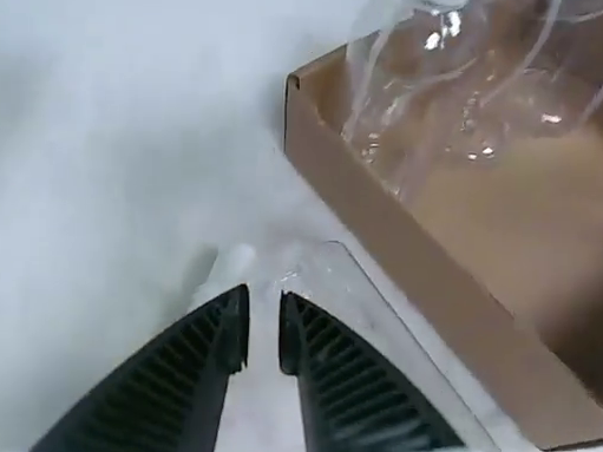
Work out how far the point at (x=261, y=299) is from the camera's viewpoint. About 22.3 centimetres
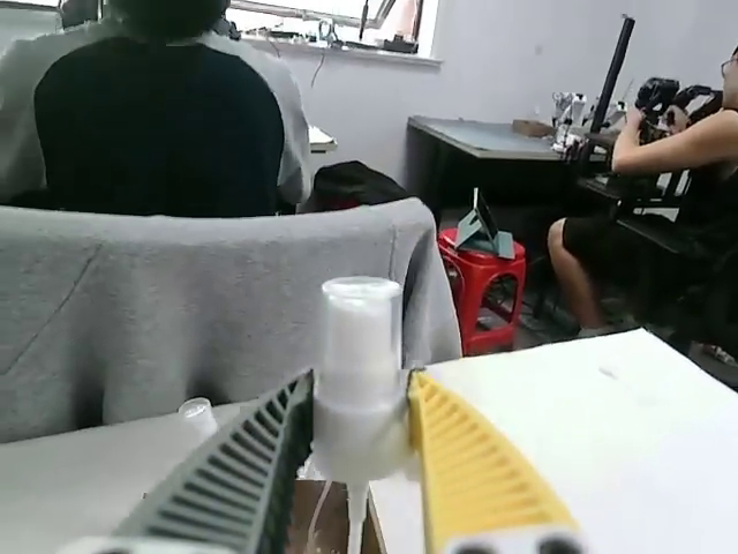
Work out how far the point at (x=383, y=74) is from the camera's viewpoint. About 217.8 centimetres
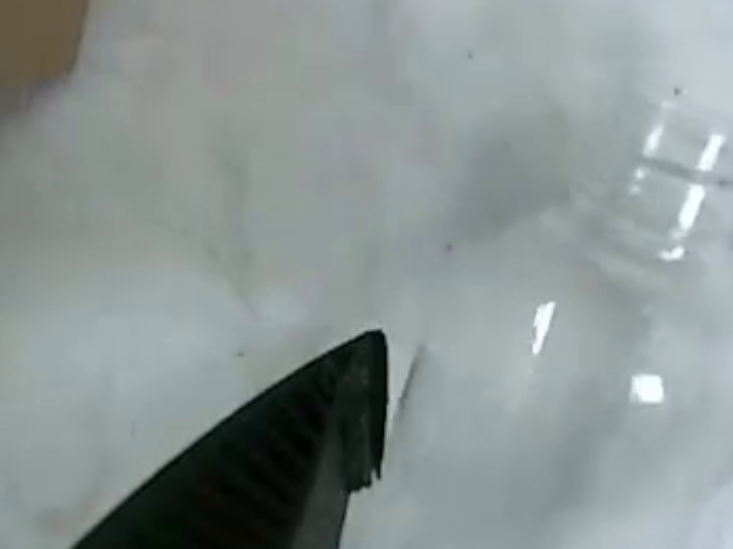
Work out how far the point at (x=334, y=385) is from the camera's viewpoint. About 12.8 centimetres
